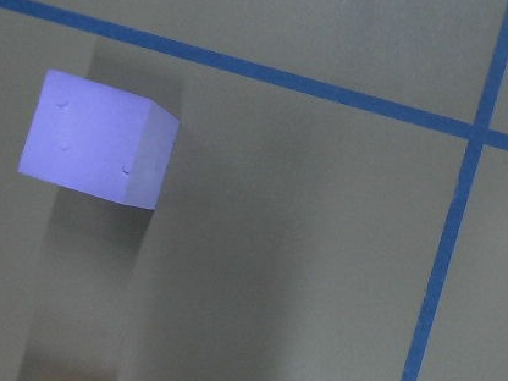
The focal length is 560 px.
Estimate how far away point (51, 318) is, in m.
0.372
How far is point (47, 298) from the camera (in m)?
0.372
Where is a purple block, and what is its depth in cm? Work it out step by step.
Pixel: (99, 138)
Edges: (33, 120), (168, 160)
Apparent span = √((168 - 33)² + (160 - 120)²) = 141 px
Actual span ≈ 8.0 cm
Depth = focal length × actual span / apparent span = 560 × 8.0 / 141 = 31.8 cm
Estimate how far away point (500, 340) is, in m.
0.367
